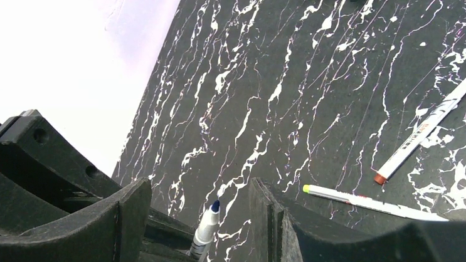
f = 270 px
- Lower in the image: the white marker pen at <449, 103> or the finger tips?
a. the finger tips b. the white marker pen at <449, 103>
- a. the finger tips
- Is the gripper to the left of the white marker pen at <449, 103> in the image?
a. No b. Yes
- b. Yes
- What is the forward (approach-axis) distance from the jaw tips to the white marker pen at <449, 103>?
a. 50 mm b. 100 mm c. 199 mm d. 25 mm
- b. 100 mm
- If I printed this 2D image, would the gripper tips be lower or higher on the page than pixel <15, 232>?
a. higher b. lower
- a. higher
